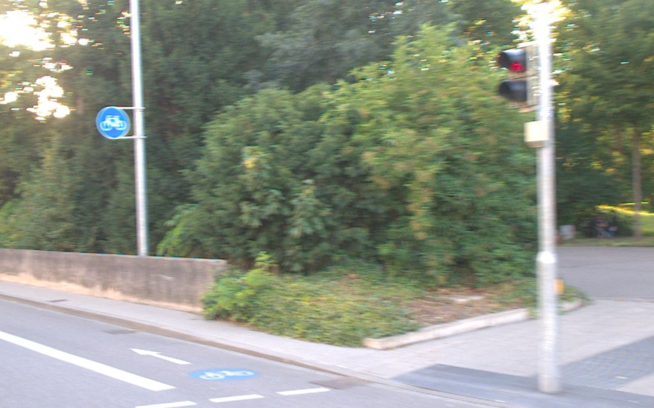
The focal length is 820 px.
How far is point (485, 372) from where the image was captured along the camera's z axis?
28.5ft

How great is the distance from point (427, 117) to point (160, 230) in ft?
21.5

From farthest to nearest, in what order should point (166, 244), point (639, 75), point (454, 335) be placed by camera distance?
point (639, 75)
point (166, 244)
point (454, 335)

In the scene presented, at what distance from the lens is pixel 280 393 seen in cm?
804

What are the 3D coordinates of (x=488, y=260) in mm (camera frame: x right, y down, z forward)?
(2533, 850, 12959)

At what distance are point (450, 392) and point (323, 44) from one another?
35.6ft

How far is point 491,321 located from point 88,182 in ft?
46.9

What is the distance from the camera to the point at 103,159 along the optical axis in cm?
1938

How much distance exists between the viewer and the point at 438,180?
12729 mm

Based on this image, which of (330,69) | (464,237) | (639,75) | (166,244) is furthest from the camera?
(639,75)

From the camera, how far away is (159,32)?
17487 millimetres

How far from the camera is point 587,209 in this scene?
132 ft

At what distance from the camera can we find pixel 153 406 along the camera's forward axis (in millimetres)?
7409

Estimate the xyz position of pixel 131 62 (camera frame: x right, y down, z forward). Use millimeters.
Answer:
(-4115, -2846, 17265)

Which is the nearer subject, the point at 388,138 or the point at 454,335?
the point at 454,335

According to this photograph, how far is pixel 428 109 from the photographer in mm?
13334

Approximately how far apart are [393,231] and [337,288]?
1.65m

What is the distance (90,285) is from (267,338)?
6.79 metres

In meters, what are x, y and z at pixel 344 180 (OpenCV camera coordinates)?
(0.28, -0.35, 12.98)

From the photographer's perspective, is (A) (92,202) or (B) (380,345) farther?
(A) (92,202)

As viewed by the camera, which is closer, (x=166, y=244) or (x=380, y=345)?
(x=380, y=345)

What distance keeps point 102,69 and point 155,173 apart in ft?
10.1

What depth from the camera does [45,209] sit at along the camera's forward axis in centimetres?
2049
